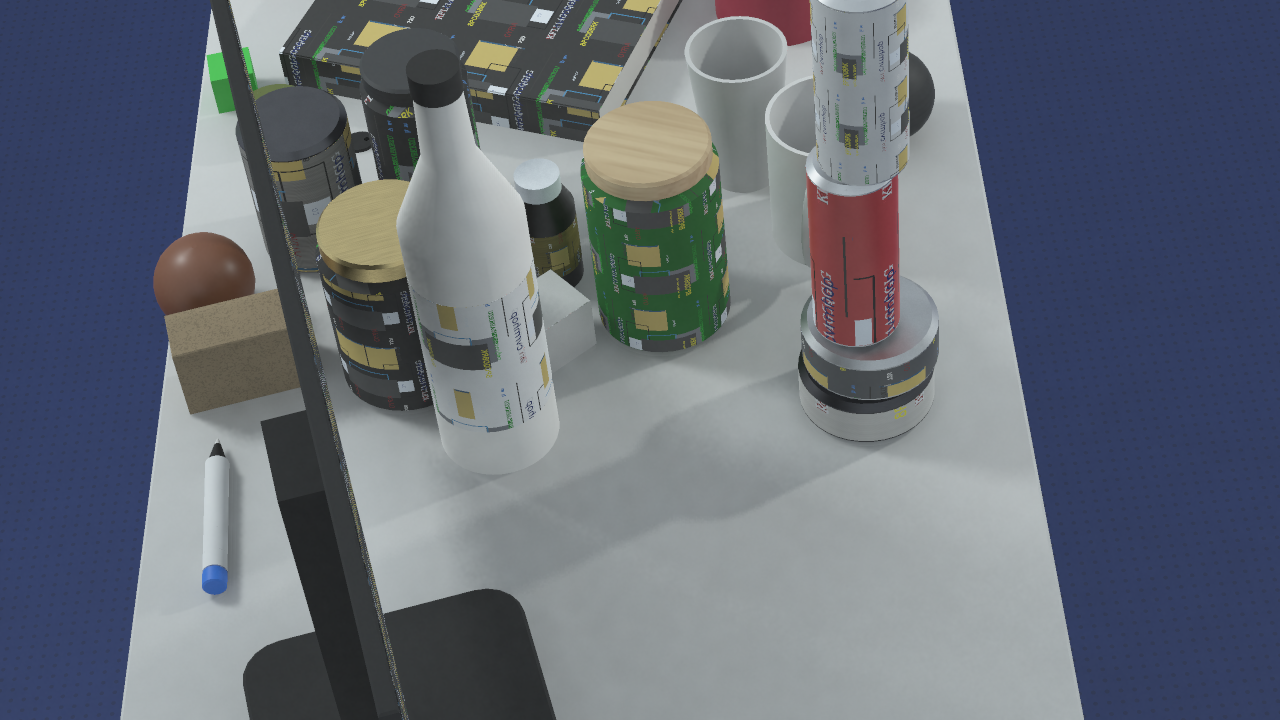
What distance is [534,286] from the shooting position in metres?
1.523

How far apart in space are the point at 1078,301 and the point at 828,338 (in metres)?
1.296

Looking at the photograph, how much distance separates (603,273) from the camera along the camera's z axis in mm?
1625

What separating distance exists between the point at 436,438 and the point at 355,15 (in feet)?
1.316

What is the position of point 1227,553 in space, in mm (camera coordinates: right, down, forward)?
(584, 192, 2541)

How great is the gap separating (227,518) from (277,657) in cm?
11.8

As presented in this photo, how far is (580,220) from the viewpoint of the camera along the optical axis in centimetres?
175.3

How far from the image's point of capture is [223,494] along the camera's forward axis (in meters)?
1.591

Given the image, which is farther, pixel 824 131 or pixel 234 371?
pixel 234 371

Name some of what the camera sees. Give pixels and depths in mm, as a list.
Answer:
- ball (201, 273): 1661 mm
- can (853, 257): 1492 mm

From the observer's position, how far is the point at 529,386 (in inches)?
61.34

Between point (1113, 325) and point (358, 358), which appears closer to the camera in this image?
point (358, 358)

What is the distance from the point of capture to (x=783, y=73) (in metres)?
1.696

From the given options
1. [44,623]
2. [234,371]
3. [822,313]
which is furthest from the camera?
[44,623]

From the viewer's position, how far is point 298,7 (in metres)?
1.940

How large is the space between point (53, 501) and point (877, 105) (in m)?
1.543

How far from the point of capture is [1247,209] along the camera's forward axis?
287.1 cm

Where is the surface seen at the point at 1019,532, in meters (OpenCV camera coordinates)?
(0.228, 0.104, 1.534)
